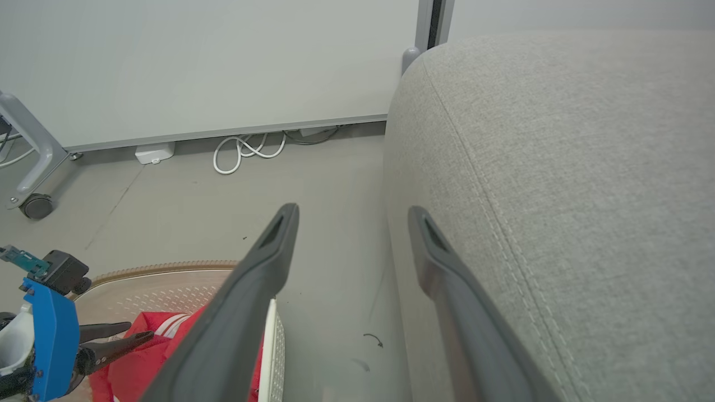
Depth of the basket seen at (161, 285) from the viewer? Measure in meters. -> 0.365 m.
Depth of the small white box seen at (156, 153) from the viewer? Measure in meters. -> 0.745 m.
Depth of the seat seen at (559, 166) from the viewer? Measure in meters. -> 0.167 m.
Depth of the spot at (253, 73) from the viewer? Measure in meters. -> 0.607 m.
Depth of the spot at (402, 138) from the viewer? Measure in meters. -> 0.308 m.
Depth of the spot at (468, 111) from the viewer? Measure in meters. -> 0.232 m.
